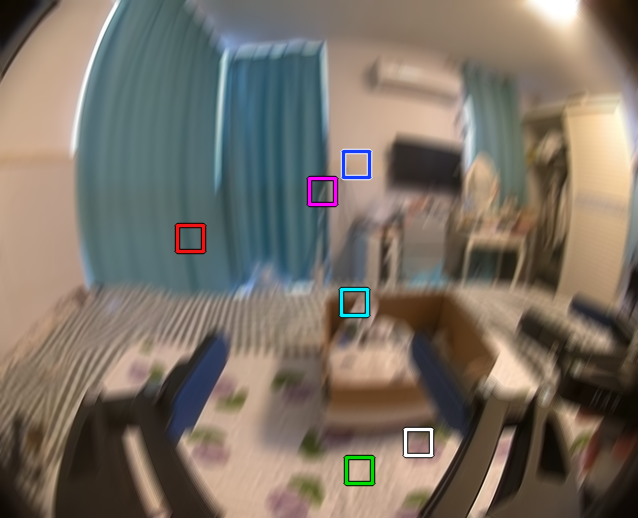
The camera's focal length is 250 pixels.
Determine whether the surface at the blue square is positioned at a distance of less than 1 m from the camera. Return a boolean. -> False
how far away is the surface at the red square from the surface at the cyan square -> About 1.318 m, straight-line.
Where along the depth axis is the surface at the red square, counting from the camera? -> The surface at the red square sits about 1.367 m away.
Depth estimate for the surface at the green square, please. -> 0.202 m.
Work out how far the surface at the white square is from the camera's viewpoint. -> It's 0.225 m away.
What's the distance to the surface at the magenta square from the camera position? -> It's 2.004 m away.
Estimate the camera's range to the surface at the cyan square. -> 0.373 m.
